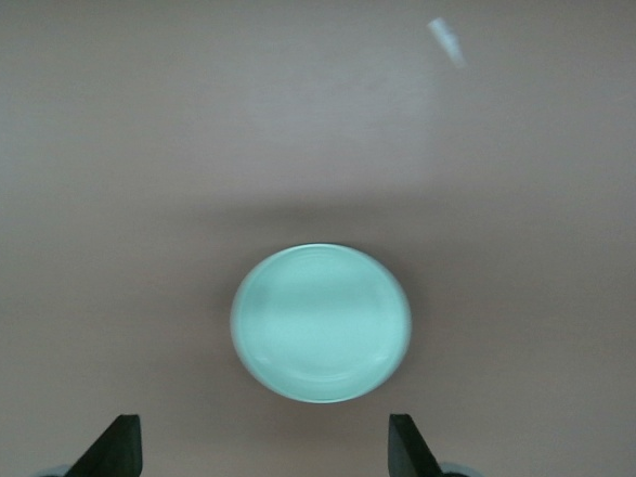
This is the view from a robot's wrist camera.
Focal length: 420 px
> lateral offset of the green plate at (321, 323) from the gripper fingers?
1.7 in to the right, more or less.
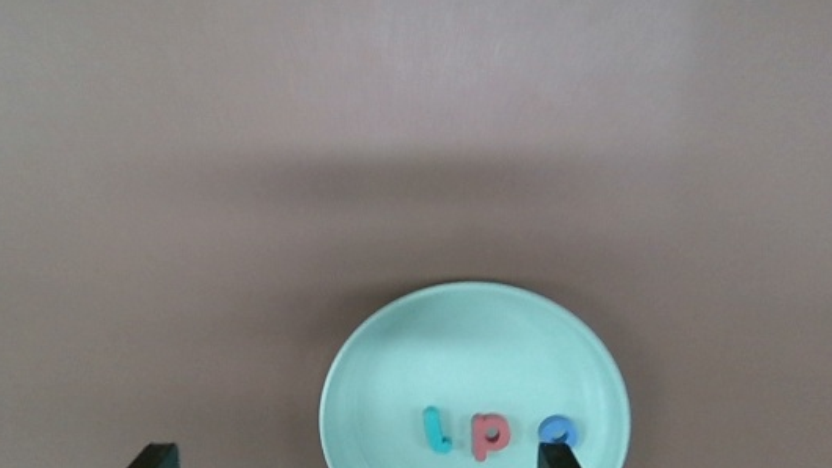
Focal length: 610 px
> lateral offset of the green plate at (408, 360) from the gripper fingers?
0.7 in to the right, more or less.
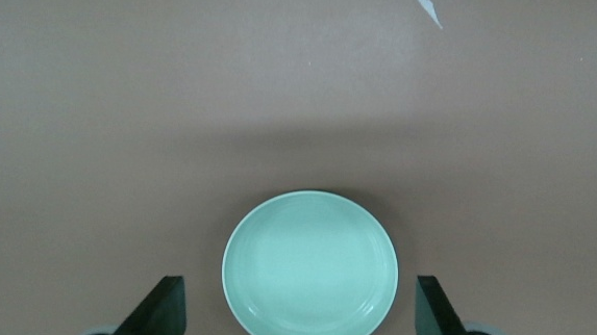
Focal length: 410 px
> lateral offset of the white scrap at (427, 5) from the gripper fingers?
4.7 in to the right, more or less.
